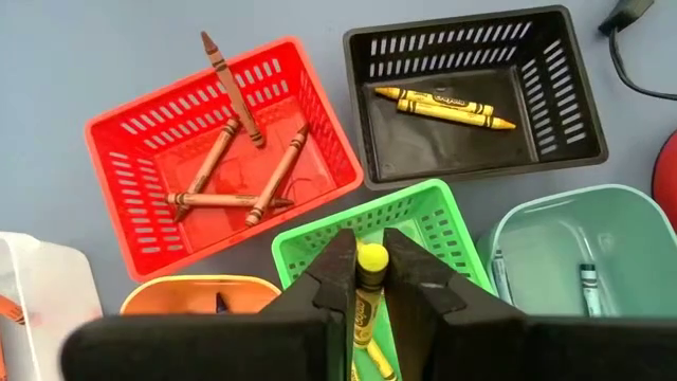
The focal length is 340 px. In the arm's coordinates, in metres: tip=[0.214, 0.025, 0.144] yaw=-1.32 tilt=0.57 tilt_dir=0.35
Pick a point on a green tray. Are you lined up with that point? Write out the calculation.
Green tray: at (316, 238)
Spot straight below the gripper: (363, 254)
Error right in the picture ≈ -0.031 m
Error up in the picture ≈ 0.010 m
Picture right, in the arm's axes = (cos(yaw), sin(yaw)) = (cos(-1.32), sin(-1.32)) = (0.248, -0.969)
Picture up, in the arm's axes = (-sin(yaw), cos(yaw)) = (0.969, 0.248)
Move = error right · picture right + error up · picture up = -0.031 · (0.248, -0.969) + 0.010 · (0.969, 0.248) = (0.002, 0.033) m
Target = tip + move = (0.214, 0.025) + (0.002, 0.033) = (0.216, 0.058) m
Length of the move = √(0.002² + 0.033²) = 0.033 m
Lined up (within 0.02 m)? 0.033 ≥ 0.02, so no
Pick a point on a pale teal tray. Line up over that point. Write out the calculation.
Pale teal tray: at (635, 229)
Spot straight below the gripper: (363, 254)
Error right in the picture ≈ 0.170 m
Error up in the picture ≈ 0.014 m
Picture right, in the arm's axes = (cos(yaw), sin(yaw)) = (cos(-1.32), sin(-1.32)) = (0.248, -0.969)
Picture up, in the arm's axes = (-sin(yaw), cos(yaw)) = (0.969, 0.248)
Move = error right · picture right + error up · picture up = 0.170 · (0.248, -0.969) + 0.014 · (0.969, 0.248) = (0.056, -0.161) m
Target = tip + move = (0.214, 0.025) + (0.056, -0.161) = (0.270, -0.136) m
Length of the move = √(0.056² + (-0.161)²) = 0.170 m
Already lined up (within 0.02 m)? 0.170 ≥ 0.02, so no
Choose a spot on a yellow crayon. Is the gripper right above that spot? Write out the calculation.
Yellow crayon: at (369, 291)
Spot straight below the gripper: (363, 254)
Error right in the picture ≈ 0.000 m
Error up in the picture ≈ -0.013 m
Picture right, in the arm's axes = (cos(yaw), sin(yaw)) = (cos(-1.32), sin(-1.32)) = (0.248, -0.969)
Picture up, in the arm's axes = (-sin(yaw), cos(yaw)) = (0.969, 0.248)
Move = error right · picture right + error up · picture up = 0.000 · (0.248, -0.969) + (-0.013) · (0.969, 0.248) = (-0.013, -0.003) m
Target = tip + move = (0.214, 0.025) + (-0.013, -0.003) = (0.201, 0.022) m
Length of the move = √((-0.013)² + (-0.003)²) = 0.013 m
Lined up (within 0.02 m)? 0.013 < 0.02, so yes
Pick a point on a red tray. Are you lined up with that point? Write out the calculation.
Red tray: at (116, 159)
Spot straight below the gripper: (363, 254)
Error right in the picture ≈ -0.165 m
Error up in the picture ≈ 0.062 m
Picture right, in the arm's axes = (cos(yaw), sin(yaw)) = (cos(-1.32), sin(-1.32)) = (0.248, -0.969)
Picture up, in the arm's axes = (-sin(yaw), cos(yaw)) = (0.969, 0.248)
Move = error right · picture right + error up · picture up = -0.165 · (0.248, -0.969) + 0.062 · (0.969, 0.248) = (0.019, 0.175) m
Target = tip + move = (0.214, 0.025) + (0.019, 0.175) = (0.233, 0.200) m
Length of the move = √(0.019² + 0.175²) = 0.176 m
Lined up (within 0.02 m)? 0.176 ≥ 0.02, so no
